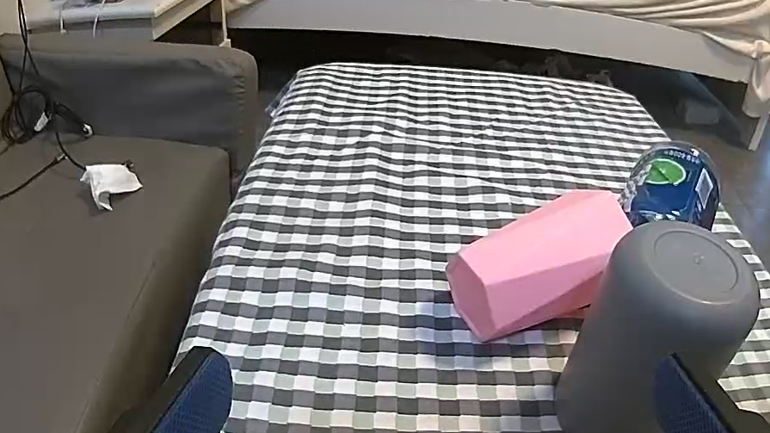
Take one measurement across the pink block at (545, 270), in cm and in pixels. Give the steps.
Real size ≈ 5.9 cm
Endpoints: (518, 218), (568, 314)
Size in the image = √((568 − 518)² + (314 − 218)²) = 108 px
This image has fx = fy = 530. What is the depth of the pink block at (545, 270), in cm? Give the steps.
Distance from the camera = focal length × real size / size in the image = 530 × 5.9 / 108 = 29.0 cm
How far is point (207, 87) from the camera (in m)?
0.783
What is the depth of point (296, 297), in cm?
29.5
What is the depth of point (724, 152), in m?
1.664
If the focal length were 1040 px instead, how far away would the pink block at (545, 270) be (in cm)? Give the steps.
Distance from the camera = focal length × real size / size in the image = 1040 × 5.9 / 108 = 56.8 cm
